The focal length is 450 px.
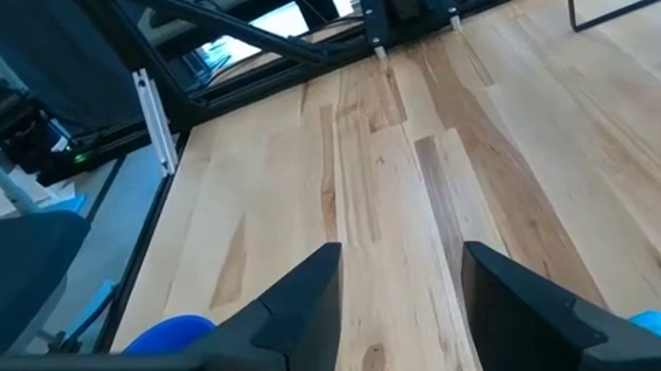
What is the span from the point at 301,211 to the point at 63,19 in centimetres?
277.0

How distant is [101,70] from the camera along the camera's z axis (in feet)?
9.123

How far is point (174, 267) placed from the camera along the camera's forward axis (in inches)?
18.40

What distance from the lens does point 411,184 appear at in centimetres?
40.9

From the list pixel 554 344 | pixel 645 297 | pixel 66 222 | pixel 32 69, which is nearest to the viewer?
pixel 554 344

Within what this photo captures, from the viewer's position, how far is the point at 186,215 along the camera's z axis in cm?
52.7

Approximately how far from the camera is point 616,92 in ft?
1.246

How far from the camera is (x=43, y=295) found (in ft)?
4.097

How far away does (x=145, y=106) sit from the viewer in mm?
630

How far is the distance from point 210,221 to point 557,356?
46.8cm

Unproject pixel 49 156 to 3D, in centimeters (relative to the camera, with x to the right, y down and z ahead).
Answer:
(-44.1, -4.5, 72.9)

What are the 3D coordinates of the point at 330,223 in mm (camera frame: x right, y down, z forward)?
(1, 36, 417)

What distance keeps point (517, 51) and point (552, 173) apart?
7.92 inches

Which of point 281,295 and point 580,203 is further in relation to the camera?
point 580,203

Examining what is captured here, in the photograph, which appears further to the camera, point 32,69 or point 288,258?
point 32,69

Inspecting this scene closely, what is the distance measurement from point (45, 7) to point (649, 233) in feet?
10.009

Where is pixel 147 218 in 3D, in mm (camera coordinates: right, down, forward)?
(-223, 40, 559)

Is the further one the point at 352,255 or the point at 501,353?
the point at 352,255

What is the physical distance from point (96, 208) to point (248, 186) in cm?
222.2

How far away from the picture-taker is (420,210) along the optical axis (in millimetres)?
380

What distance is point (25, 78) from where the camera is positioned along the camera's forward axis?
8.927ft

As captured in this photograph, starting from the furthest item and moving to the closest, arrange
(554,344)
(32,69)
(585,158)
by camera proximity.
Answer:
(32,69) → (585,158) → (554,344)
